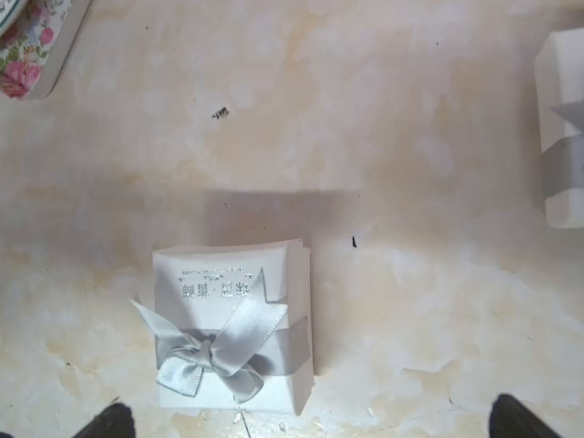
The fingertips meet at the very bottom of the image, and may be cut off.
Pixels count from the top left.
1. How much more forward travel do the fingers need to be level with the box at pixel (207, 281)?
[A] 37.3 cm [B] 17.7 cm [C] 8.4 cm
C
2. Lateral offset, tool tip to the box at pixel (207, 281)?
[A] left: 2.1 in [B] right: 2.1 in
A
